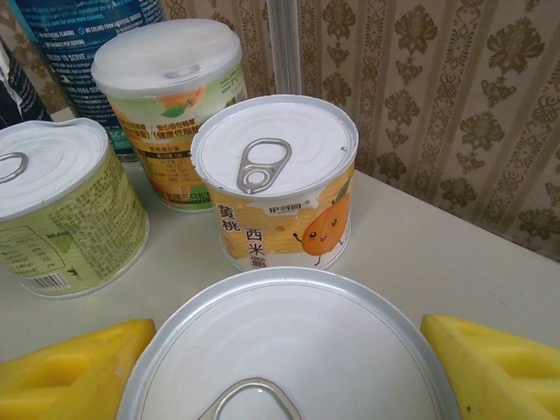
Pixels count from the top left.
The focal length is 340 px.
If this shot were printed on clear film and looked at from the back, would the white-lidded fruit can near (x=273, y=157) appear on the right or left of the taller can near (x=68, y=30)? Answer: left
If this photo were flipped upside down, would the taller can near (x=68, y=30) appear below the white-lidded fruit can near (x=273, y=157)? Answer: yes
If an object at the centre and the taller can near (x=68, y=30) were listed from left to right, would the taller can near (x=68, y=30) be listed after or before the centre object? Answer: before
If a waterline drawn on the image rose steadily from its bottom edge, which of the white-lidded fruit can near (x=273, y=157) or the taller can near (x=68, y=30) would it reach first? Answer: the white-lidded fruit can
